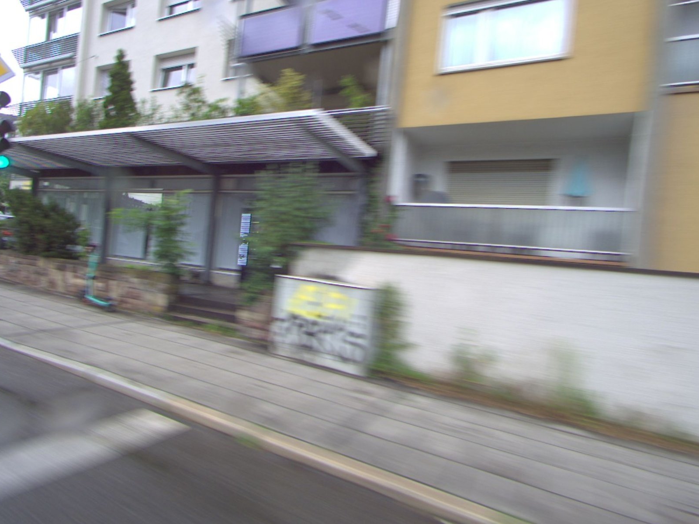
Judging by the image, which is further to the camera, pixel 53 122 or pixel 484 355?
pixel 53 122

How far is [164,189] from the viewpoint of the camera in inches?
507

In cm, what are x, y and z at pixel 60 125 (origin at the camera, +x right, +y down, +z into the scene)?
(-983, -448, 1427)

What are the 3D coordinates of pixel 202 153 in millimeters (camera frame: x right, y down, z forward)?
(-3533, -2499, 10220)

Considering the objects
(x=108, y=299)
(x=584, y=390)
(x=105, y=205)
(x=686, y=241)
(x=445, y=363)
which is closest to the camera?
(x=584, y=390)

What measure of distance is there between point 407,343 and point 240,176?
7.22 meters

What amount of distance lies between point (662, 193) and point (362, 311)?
18.5 ft

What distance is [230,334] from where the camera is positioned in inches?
281

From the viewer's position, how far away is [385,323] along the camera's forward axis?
19.7ft

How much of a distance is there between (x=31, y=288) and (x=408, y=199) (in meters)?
9.08

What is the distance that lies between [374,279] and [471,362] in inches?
66.5

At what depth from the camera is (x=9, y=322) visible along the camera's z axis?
6.40 metres

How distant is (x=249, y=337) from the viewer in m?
7.06

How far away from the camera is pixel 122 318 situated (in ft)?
25.1

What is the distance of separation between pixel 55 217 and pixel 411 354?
28.0ft

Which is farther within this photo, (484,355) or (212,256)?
(212,256)

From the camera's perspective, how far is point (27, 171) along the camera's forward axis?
49.2ft

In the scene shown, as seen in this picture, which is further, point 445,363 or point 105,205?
point 105,205

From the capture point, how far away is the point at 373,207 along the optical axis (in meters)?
9.52

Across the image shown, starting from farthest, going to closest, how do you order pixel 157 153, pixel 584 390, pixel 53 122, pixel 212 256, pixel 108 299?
pixel 53 122 → pixel 212 256 → pixel 157 153 → pixel 108 299 → pixel 584 390

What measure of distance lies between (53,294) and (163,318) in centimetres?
339

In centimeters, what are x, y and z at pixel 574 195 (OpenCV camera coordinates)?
(454, -129, 902)

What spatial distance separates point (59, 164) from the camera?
1358cm
